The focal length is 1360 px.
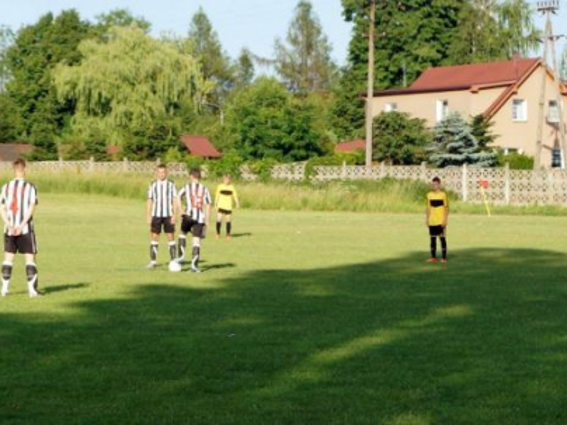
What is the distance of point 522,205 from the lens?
59039 millimetres

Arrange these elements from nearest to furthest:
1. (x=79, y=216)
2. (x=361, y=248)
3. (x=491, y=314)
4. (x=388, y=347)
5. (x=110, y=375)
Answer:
(x=110, y=375)
(x=388, y=347)
(x=491, y=314)
(x=361, y=248)
(x=79, y=216)

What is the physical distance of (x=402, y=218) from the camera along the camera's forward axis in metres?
50.3

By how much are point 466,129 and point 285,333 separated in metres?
61.1

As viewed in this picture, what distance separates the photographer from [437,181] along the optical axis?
27495 mm

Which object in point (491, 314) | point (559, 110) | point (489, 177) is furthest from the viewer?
point (559, 110)

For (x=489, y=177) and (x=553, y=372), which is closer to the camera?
(x=553, y=372)

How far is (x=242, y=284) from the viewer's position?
69.9 feet

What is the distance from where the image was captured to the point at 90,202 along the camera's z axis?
61.4 m

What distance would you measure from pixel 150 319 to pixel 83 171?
184 feet

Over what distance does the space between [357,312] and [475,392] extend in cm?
631

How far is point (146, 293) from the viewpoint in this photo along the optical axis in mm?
19225

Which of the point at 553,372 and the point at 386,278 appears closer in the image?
the point at 553,372

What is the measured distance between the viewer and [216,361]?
40.1 ft

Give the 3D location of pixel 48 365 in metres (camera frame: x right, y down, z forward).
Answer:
(-2.07, 1.35, 11.88)

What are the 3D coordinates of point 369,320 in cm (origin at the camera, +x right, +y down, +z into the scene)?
(101, 127, 1597)

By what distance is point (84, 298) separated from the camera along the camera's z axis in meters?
18.5

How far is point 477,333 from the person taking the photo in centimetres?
1474

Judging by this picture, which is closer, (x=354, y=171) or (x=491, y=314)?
(x=491, y=314)

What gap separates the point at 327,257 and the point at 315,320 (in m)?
12.5

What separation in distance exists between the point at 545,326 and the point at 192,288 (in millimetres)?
6496

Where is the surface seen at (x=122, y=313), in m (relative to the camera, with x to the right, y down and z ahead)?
(-1.95, 1.23, 16.44)

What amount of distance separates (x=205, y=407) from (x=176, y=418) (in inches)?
19.5
